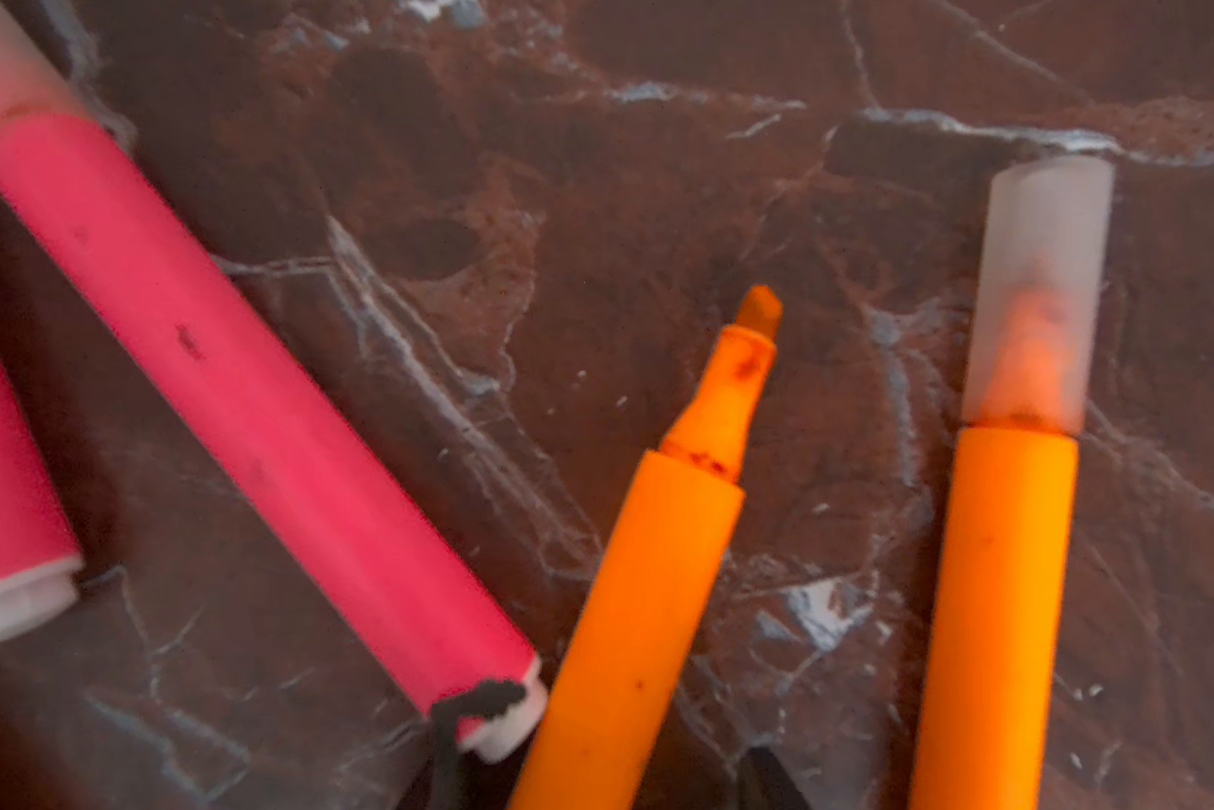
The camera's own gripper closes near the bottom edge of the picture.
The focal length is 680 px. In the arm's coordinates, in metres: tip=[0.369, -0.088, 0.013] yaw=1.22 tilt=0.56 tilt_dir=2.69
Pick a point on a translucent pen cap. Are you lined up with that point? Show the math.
Translucent pen cap: at (1045, 242)
Spot straight below the gripper: (599, 794)
Gap right in the image ≈ 0.063 m
Gap up in the image ≈ 0.072 m
Image right, in the arm's axes = (cos(yaw), sin(yaw)) = (cos(1.22), sin(1.22)) = (0.344, 0.939)
Image up, in the arm's axes = (-sin(yaw), cos(yaw)) = (-0.939, 0.344)
Move = gap right * image right + gap up * image up = 0.063 * (0.344, 0.939) + 0.072 * (-0.939, 0.344) = (-0.046, 0.084) m
Target = tip + move = (0.369, -0.088) + (-0.046, 0.084) = (0.323, -0.004) m
Length of the move = sqrt((-0.046)^2 + 0.084^2) = 0.096 m
Lined up (within 0.02 m)? 0.096 >= 0.02, so no
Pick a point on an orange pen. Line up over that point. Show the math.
Orange pen: at (571, 801)
Spot straight below the gripper: (599, 794)
Gap right in the image ≈ -0.005 m
Gap up in the image ≈ 0.004 m
Image right, in the arm's axes = (cos(yaw), sin(yaw)) = (cos(1.22), sin(1.22)) = (0.344, 0.939)
Image up, in the arm's axes = (-sin(yaw), cos(yaw)) = (-0.939, 0.344)
Move = gap right * image right + gap up * image up = -0.005 * (0.344, 0.939) + 0.004 * (-0.939, 0.344) = (-0.005, -0.003) m
Target = tip + move = (0.369, -0.088) + (-0.005, -0.003) = (0.364, -0.091) m
Length of the move = sqrt((-0.005)^2 + (-0.003)^2) = 0.006 m
Lined up before moving (within 0.02 m)? 0.006 < 0.02, so yes
